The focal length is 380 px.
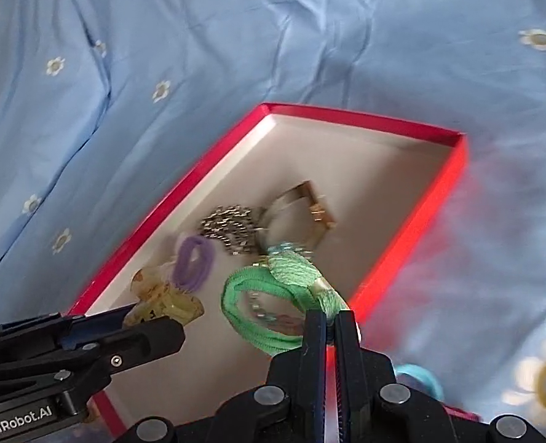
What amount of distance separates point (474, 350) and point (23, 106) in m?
0.910

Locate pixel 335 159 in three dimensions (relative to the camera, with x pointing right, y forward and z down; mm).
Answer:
(50, 300, -50)

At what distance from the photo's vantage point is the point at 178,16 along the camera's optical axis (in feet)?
1.899

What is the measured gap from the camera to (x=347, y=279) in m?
0.222

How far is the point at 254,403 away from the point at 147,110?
0.632 m

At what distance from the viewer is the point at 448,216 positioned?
0.709 ft

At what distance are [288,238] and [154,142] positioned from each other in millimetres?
343

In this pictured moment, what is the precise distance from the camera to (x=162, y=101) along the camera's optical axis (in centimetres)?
61.2

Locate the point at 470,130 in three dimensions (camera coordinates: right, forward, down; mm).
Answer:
(140, 239, -66)

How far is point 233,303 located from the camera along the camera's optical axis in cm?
14.5

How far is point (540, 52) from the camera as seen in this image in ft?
0.815

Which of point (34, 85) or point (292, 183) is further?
point (34, 85)

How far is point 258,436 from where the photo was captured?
0.230 feet

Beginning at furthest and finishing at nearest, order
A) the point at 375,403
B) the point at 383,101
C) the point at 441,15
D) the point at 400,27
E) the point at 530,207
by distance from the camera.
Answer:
the point at 400,27, the point at 441,15, the point at 383,101, the point at 530,207, the point at 375,403

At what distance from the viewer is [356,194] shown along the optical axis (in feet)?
0.866

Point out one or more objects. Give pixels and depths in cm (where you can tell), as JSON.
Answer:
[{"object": "purple hair tie", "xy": [194, 262]}, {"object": "gold watch", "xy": [305, 210]}, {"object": "red-rimmed box", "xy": [415, 225], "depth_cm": 20.3}]

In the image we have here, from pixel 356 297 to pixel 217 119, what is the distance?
361mm

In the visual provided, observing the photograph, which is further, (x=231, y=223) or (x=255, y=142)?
(x=255, y=142)
